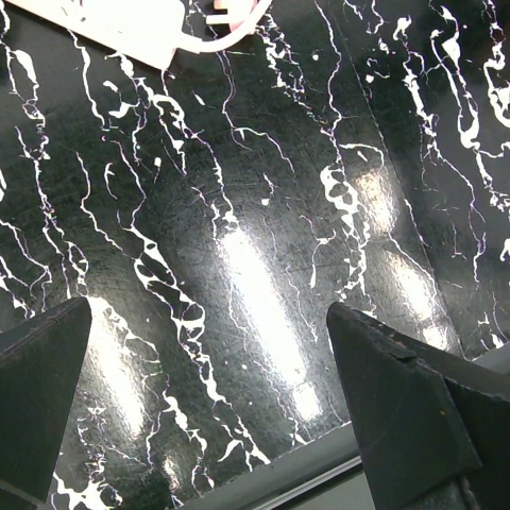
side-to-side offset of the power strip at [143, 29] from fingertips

Left: 0.050 m

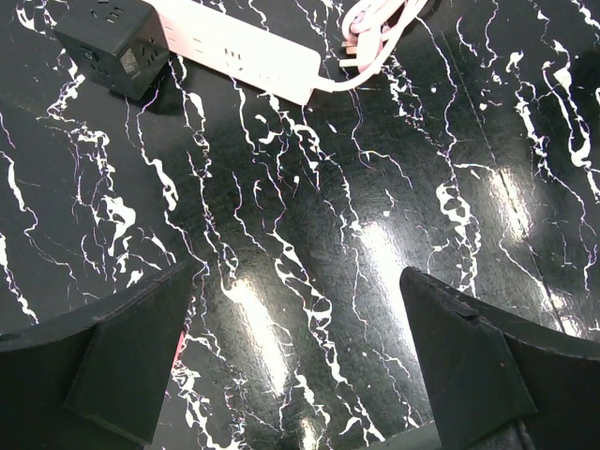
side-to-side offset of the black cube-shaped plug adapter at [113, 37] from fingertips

Left: 0.148 m

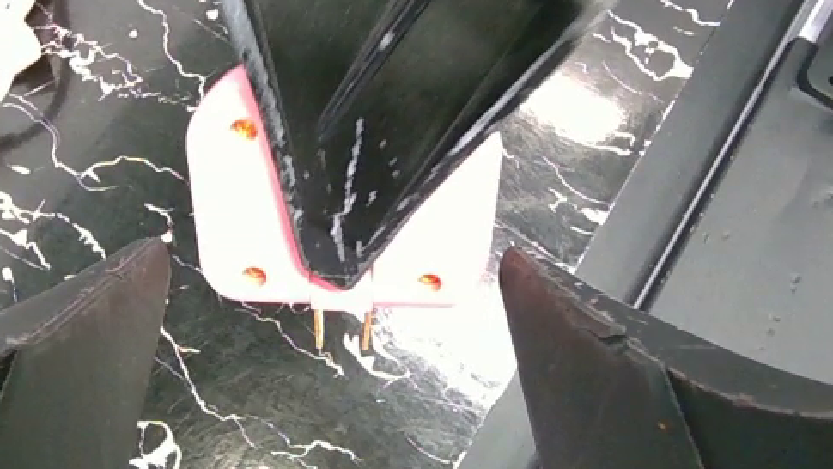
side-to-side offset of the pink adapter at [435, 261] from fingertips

Right: 0.022 m

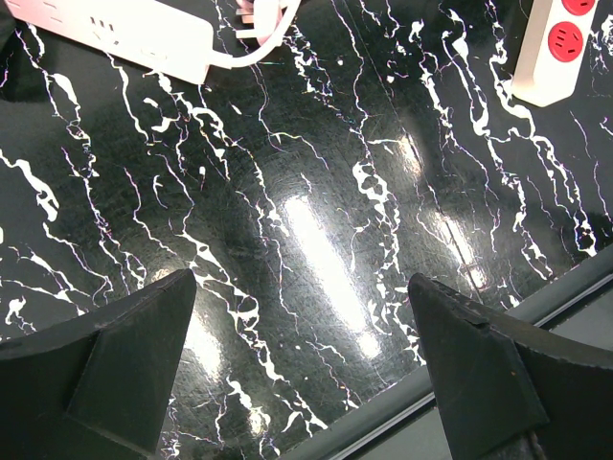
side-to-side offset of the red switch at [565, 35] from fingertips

Right: 0.236 m

